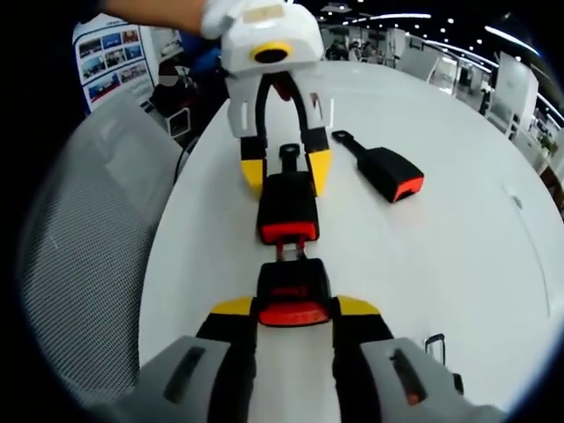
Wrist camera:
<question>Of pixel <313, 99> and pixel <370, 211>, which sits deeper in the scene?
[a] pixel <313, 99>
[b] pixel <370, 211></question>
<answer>[b]</answer>
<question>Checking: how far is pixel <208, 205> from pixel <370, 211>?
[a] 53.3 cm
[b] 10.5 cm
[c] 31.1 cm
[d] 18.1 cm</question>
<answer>[d]</answer>
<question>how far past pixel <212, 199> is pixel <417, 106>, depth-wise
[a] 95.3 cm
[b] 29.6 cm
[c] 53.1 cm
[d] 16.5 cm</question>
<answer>[d]</answer>
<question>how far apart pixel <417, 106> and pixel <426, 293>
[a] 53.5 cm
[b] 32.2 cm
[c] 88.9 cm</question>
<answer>[a]</answer>
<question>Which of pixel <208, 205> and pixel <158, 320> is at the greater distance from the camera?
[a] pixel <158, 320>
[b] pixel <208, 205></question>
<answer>[b]</answer>
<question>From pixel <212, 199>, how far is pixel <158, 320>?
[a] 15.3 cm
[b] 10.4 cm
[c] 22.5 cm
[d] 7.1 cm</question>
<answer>[a]</answer>
